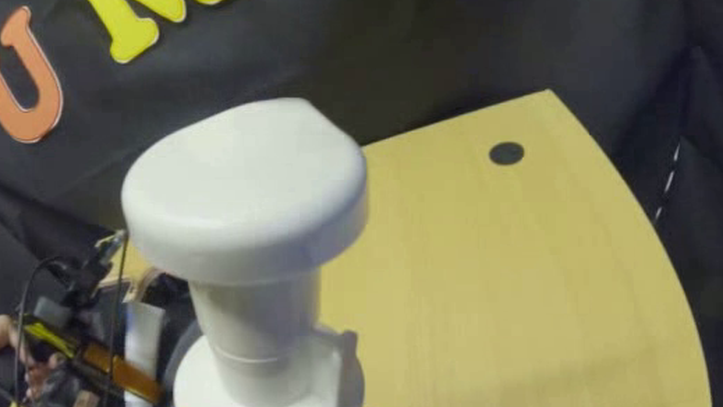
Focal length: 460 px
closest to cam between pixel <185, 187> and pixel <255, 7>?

Comparing how far pixel <185, 187> and pixel <255, 7> are from the camera, the nearer is pixel <185, 187>.

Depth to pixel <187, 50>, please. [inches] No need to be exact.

Pixel <187, 50> sits 30 in from the camera.

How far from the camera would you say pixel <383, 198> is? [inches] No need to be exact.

The depth of pixel <383, 198> is 29 in.

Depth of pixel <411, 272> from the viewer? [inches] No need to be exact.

The depth at pixel <411, 272> is 24 in.

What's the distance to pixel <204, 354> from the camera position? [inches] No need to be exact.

Pixel <204, 354> appears at a camera distance of 4 in.

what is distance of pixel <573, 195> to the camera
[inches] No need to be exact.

Measured from the camera, pixel <573, 195> is 23 in away.

